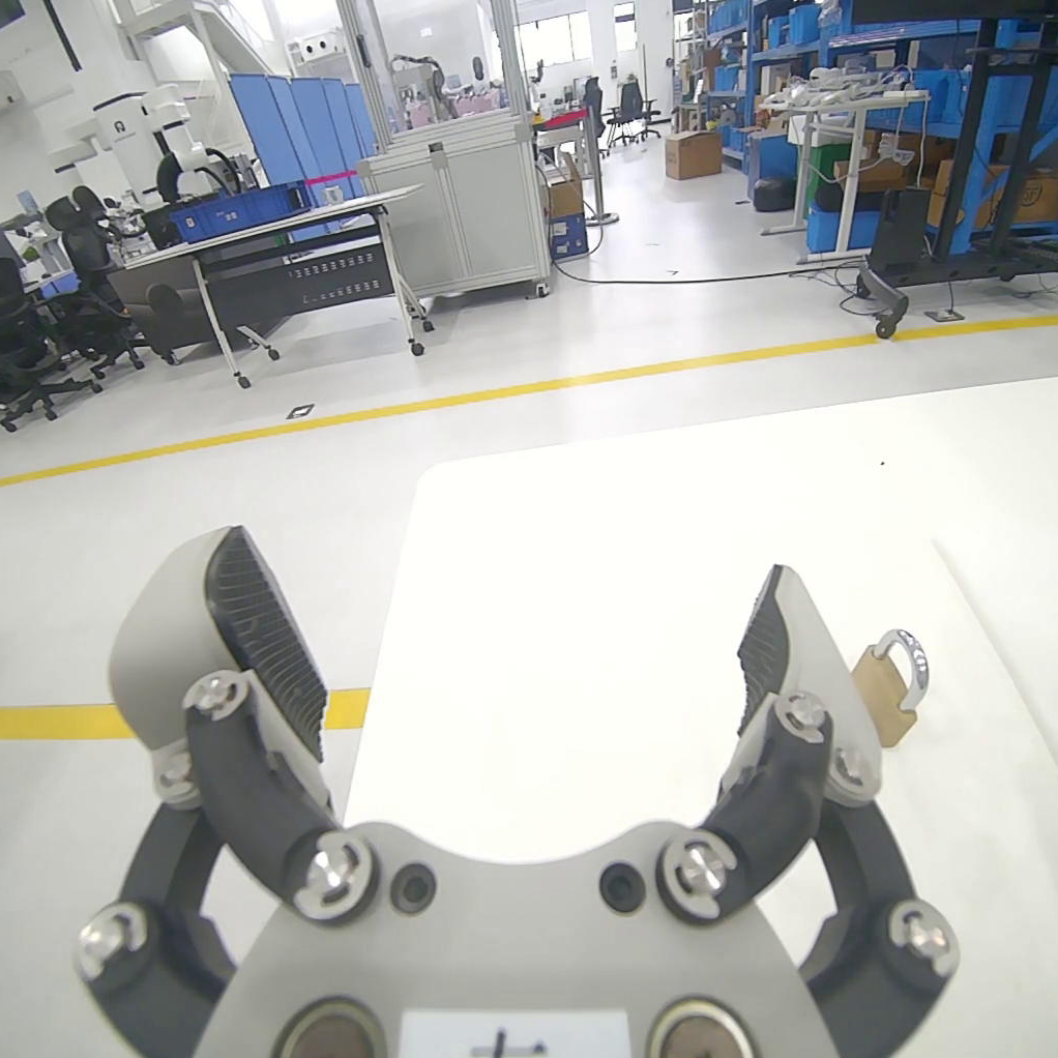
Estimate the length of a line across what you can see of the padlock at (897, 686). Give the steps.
True size ≈ 4.5 cm
Edge pixels: (878, 642), (913, 724)
Size in the image = √((913 - 878)² + (724 - 642)²) = 89 px
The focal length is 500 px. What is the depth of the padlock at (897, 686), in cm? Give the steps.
Depth = focal length · true size / size in the image = 500 · 4.5 / 89 = 25.3 cm
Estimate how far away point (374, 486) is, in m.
1.84
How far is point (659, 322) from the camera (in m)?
2.43
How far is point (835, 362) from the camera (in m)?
1.88
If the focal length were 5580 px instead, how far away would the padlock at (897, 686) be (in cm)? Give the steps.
Depth = focal length · true size / size in the image = 5580 · 4.5 / 89 = 282.1 cm
